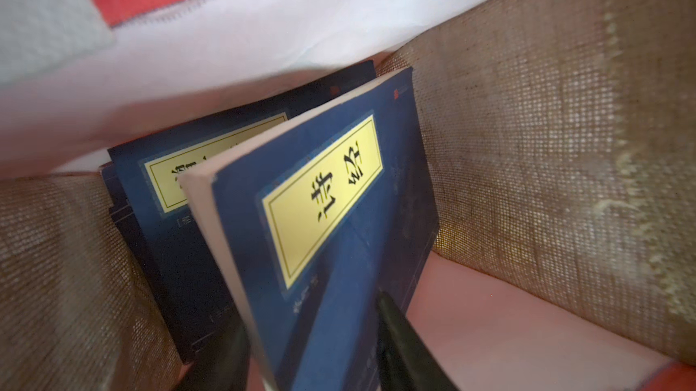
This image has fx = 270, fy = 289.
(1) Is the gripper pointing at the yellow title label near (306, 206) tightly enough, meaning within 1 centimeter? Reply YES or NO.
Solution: NO
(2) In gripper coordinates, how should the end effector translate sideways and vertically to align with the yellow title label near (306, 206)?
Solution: 0.2 centimeters left, 2.9 centimeters up
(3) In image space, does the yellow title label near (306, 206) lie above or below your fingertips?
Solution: above
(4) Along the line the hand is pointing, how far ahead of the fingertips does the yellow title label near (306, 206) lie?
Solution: 1.7 centimeters
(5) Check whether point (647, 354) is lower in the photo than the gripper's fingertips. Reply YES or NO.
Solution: YES
